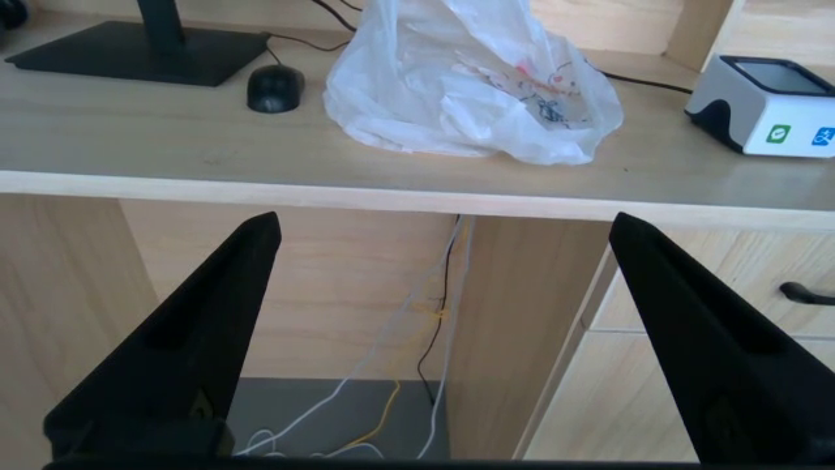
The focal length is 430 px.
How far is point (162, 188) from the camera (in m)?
0.307
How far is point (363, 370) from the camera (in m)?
1.195
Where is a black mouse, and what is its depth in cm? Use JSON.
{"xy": [277, 80], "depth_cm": 41.9}
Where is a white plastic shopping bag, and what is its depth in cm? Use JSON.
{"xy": [457, 82], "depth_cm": 29.9}
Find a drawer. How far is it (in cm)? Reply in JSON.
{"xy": [758, 260], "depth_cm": 36.9}
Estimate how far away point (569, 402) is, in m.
0.494
